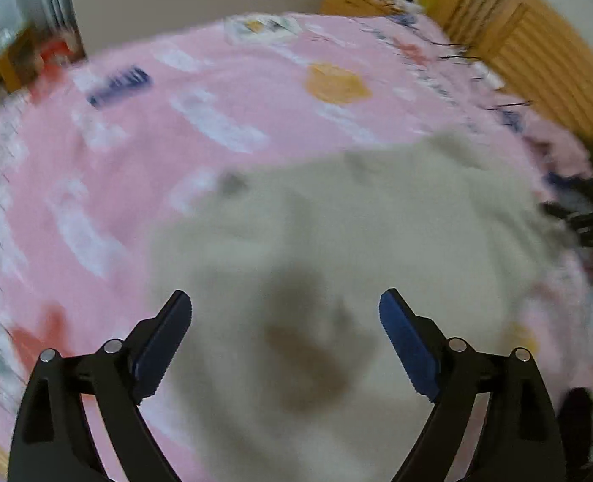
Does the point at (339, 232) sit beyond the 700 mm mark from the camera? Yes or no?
no
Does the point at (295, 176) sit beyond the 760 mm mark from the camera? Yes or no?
no
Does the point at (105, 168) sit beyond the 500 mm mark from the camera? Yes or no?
no
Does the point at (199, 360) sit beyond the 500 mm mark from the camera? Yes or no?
no
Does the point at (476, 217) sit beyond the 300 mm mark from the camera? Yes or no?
yes
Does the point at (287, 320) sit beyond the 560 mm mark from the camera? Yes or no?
no
